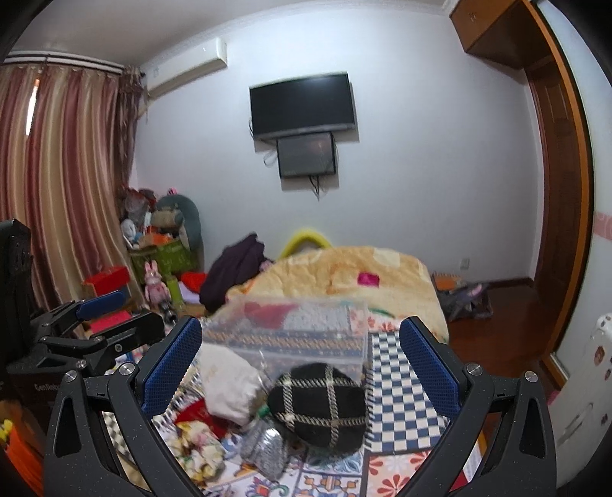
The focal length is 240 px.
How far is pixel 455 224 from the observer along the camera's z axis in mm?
1527

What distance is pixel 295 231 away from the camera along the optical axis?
179.8 cm

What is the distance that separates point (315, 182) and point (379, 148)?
0.531 meters

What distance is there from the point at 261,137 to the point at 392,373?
1.675m

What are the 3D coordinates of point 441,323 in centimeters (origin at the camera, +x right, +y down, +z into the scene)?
(43.5, 21.2, 60.7)

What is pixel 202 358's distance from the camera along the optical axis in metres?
0.280

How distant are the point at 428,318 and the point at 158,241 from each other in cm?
174.9

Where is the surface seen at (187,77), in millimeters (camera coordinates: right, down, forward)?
(-994, -1577, 1502)

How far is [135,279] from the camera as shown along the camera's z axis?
1.603m

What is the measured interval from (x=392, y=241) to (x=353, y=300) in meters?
1.116

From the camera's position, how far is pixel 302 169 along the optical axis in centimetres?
157.4

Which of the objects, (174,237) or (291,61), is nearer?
(291,61)

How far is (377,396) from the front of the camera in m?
0.276

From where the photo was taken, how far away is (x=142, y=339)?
0.385 feet

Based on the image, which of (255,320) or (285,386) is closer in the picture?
(285,386)

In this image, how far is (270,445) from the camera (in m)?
0.196

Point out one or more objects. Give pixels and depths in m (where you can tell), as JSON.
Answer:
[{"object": "silver pouch", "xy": [264, 447], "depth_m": 0.193}, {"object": "TV", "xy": [302, 103], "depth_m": 1.426}, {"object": "white pouch", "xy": [230, 382], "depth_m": 0.258}, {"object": "floral scrunchie", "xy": [195, 447]}, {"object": "clear plastic box", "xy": [291, 336]}]

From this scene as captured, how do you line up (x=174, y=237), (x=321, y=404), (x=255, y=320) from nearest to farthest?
1. (x=321, y=404)
2. (x=255, y=320)
3. (x=174, y=237)
